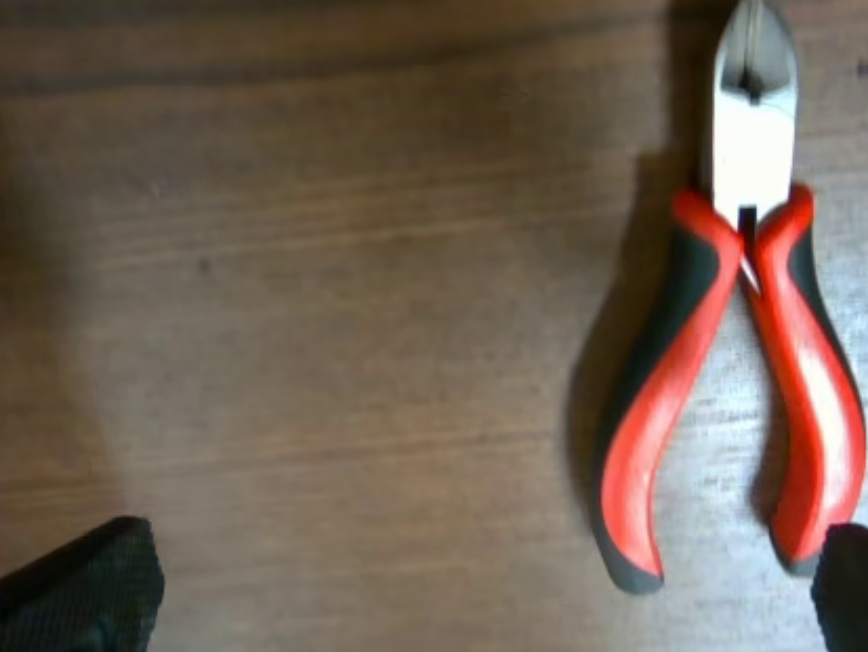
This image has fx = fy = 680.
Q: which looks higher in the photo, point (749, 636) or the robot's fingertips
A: the robot's fingertips
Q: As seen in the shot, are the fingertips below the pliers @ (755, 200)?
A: yes
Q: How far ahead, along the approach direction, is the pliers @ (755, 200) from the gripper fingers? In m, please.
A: ~0.03 meters
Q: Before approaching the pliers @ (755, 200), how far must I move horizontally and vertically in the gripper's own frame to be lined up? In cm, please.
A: right: 4 centimeters; up: 4 centimeters
